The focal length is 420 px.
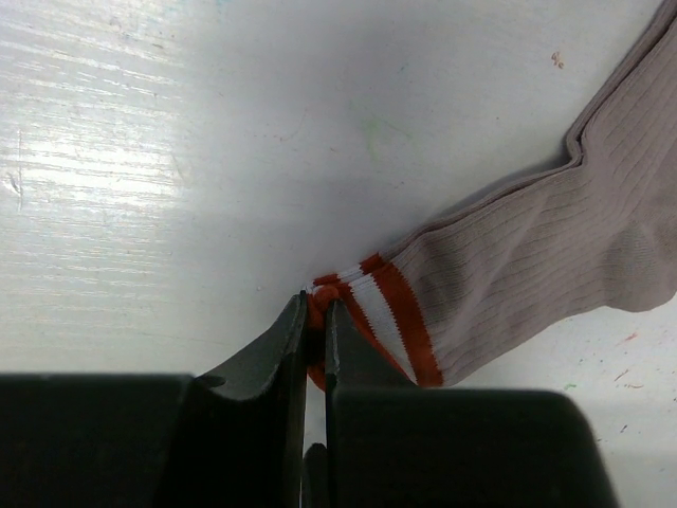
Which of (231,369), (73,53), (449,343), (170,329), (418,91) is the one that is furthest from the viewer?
(449,343)

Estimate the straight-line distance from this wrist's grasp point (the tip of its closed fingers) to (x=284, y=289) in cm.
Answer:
1.5

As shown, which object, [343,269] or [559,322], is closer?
[343,269]

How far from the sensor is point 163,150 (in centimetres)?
12.2

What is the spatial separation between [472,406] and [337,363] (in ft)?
0.184

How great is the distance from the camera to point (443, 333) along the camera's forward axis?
6.88 inches

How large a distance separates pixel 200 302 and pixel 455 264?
9.5 centimetres

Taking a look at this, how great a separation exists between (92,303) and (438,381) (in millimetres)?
146

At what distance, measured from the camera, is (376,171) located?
0.452 ft

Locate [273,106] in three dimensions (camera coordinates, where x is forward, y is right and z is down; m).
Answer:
(0.122, -0.019, -0.044)

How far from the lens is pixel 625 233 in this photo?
0.170 metres

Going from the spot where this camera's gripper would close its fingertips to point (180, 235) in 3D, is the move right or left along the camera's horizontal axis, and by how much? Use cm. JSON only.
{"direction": "left", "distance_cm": 4.6}

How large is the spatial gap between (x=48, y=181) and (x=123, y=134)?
27 mm

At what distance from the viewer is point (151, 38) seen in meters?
0.108

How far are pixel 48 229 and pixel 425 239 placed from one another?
0.407 ft

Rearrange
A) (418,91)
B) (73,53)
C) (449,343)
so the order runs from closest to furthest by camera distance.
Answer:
1. (73,53)
2. (418,91)
3. (449,343)

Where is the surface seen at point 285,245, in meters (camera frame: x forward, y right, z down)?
(0.145, -0.018, -0.004)

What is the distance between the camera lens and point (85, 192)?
123 millimetres

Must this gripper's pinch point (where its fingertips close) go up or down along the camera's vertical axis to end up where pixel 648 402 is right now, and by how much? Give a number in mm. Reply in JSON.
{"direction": "down", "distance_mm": 67}

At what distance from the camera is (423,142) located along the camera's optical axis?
0.445 feet

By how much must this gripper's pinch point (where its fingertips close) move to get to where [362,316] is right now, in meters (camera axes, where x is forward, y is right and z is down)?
(0.013, 0.016, 0.006)

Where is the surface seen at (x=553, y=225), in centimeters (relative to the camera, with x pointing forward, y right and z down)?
(15.9, 8.4, -1.2)

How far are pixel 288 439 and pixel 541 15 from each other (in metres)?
0.136

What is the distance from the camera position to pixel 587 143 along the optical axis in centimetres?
14.3

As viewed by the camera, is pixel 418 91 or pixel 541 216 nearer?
pixel 418 91

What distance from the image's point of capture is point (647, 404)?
0.239 metres

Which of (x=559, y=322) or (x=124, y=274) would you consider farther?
(x=559, y=322)
